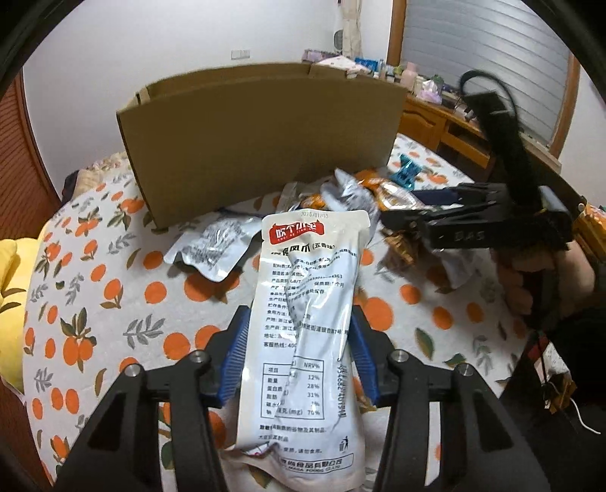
Input: Work out how far the spot at (x=474, y=281) is from the camera's viewpoint.
(a) 17.7 centimeters (b) 26.9 centimeters
Output: a
Input: For the spot at (x=185, y=250) and the spot at (x=127, y=239), whose distance to the camera is larger?
(a) the spot at (x=185, y=250) (b) the spot at (x=127, y=239)
Output: b
Input: Depth-wise, which is further back, the spot at (x=220, y=374) or the spot at (x=339, y=93)?
(a) the spot at (x=220, y=374) (b) the spot at (x=339, y=93)
Output: b
Input: How far is it from the spot at (x=339, y=93) over to the spot at (x=185, y=250)?
(a) 11.4 centimeters (b) 19.4 centimeters
Output: b
Input: Please give distance of the spot at (x=257, y=305) from the spot at (x=124, y=224).
(a) 20.0 centimeters (b) 11.2 centimeters (c) 63.9 centimeters (d) 35.7 centimeters
Output: a
Input: Which of the spot at (x=124, y=224) and the spot at (x=257, y=305) is at the front, depth-wise?
(a) the spot at (x=124, y=224) (b) the spot at (x=257, y=305)
Output: b
